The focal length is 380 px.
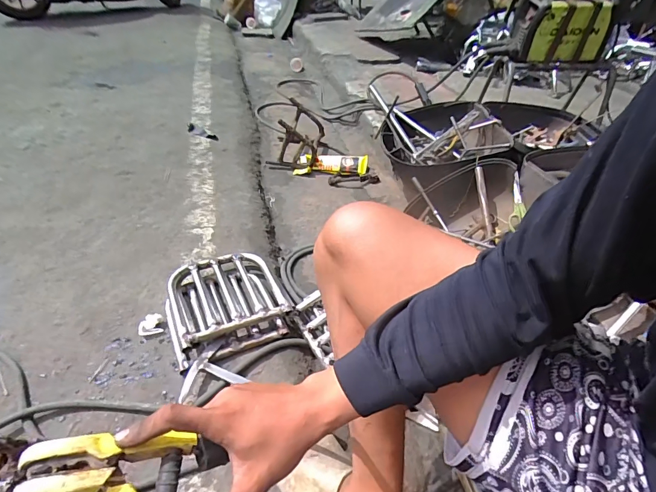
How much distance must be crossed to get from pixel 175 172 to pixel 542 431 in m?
1.374

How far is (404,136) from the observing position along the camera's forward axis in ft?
4.362

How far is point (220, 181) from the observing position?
4.555 feet

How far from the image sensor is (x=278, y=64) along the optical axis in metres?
2.675

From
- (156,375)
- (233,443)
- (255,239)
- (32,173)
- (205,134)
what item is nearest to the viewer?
(233,443)

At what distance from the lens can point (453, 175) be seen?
108.0 cm

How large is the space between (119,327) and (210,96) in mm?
1502

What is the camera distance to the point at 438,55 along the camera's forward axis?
7.499 ft

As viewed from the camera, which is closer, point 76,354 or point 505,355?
point 505,355

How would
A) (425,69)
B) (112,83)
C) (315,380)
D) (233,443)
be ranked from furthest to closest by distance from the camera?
(425,69)
(112,83)
(315,380)
(233,443)

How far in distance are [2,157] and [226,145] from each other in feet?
2.656

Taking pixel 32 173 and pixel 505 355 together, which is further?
pixel 32 173

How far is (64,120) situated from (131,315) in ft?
4.292

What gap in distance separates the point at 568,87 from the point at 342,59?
50.69 inches

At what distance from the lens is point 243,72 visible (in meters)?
2.527

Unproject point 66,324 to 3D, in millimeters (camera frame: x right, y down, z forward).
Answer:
(-602, 179, 884)

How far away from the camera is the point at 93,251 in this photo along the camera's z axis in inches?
42.16

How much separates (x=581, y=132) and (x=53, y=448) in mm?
1610

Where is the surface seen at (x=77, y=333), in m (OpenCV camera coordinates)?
(-0.565, 0.196, 0.868)

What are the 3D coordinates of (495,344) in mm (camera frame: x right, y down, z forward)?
(151, 89, 347)

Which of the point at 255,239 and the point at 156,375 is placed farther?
the point at 255,239

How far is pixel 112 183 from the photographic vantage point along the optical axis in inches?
52.83

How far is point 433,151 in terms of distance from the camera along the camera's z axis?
125.1 centimetres
